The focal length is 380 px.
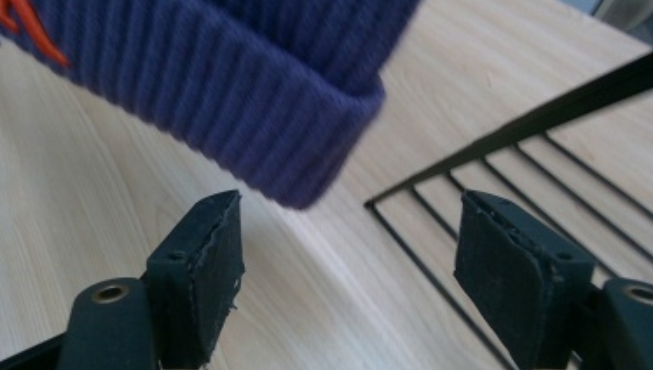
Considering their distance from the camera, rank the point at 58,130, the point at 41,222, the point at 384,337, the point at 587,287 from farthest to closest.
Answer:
the point at 58,130
the point at 41,222
the point at 384,337
the point at 587,287

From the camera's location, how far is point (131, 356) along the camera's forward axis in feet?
0.163

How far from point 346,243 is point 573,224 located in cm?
15.1

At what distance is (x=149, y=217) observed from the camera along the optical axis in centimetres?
23.6

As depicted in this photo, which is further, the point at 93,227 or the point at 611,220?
the point at 611,220

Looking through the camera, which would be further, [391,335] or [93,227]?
[93,227]

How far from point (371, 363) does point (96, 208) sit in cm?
19.1

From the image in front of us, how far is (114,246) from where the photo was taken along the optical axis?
0.730ft

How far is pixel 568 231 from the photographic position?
0.807 feet

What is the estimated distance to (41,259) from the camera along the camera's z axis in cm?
21.5

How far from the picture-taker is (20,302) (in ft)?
0.654

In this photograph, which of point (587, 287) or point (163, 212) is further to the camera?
point (163, 212)

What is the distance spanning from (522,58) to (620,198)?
159 millimetres

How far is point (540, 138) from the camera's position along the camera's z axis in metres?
0.295

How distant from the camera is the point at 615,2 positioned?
116.9 cm

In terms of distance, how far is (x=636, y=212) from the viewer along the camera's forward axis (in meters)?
0.258

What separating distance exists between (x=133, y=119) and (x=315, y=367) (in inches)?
8.77

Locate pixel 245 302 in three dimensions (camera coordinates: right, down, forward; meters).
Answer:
(-0.045, 0.065, 0.207)

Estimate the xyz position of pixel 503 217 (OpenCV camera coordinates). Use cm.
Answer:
(3.6, 0.7, 7.8)

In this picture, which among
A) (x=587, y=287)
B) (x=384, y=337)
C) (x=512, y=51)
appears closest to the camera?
(x=587, y=287)

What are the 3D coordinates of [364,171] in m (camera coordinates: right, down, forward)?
(0.026, -0.009, 0.267)

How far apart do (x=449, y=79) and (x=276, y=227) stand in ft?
0.677

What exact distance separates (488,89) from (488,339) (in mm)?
212
